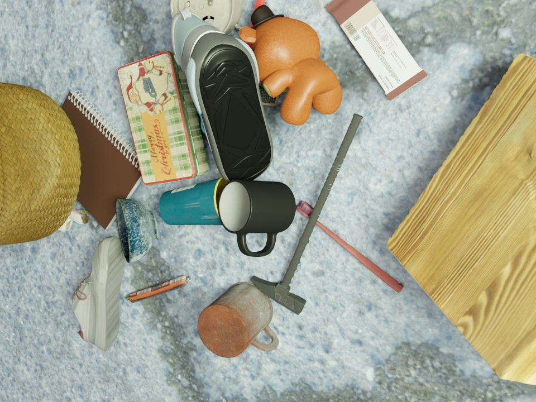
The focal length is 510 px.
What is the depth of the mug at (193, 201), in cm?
83.5
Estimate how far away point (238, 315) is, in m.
0.772
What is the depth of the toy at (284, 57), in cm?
69.9
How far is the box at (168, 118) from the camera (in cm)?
84.1
